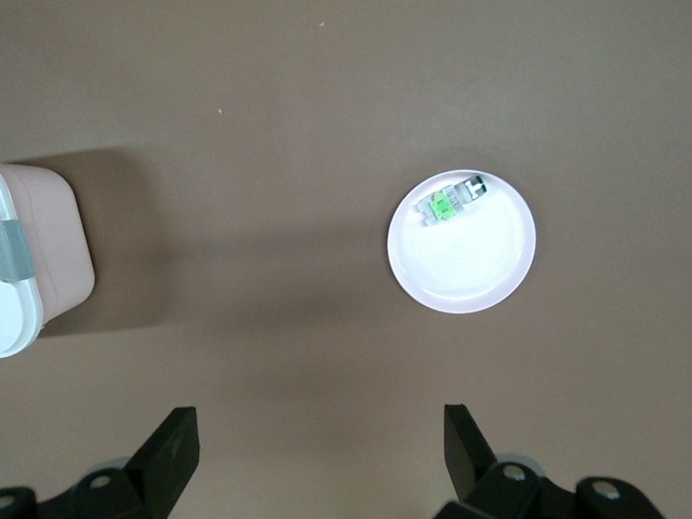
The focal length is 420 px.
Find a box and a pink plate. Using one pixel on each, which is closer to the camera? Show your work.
Box: at (31, 261), depth: about 46.6 cm
Pink plate: at (462, 242), depth: about 54.3 cm
Depths: 46.6 < 54.3
Closer to the camera: box
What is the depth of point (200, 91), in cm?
53.7
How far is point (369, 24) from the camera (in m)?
0.500
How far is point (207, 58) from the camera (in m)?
0.527
